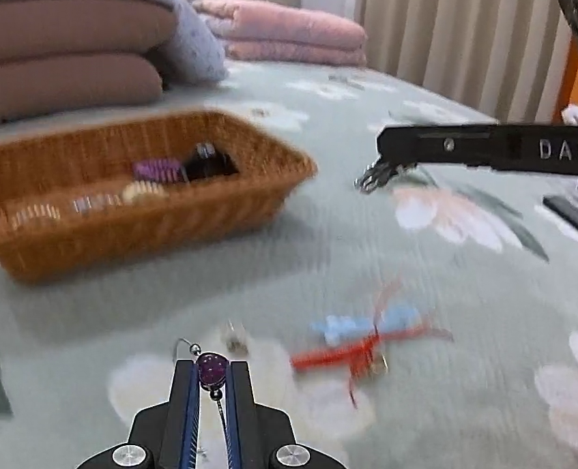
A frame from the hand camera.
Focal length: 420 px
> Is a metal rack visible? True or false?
False.
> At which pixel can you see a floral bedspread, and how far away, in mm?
(87,329), 240 mm
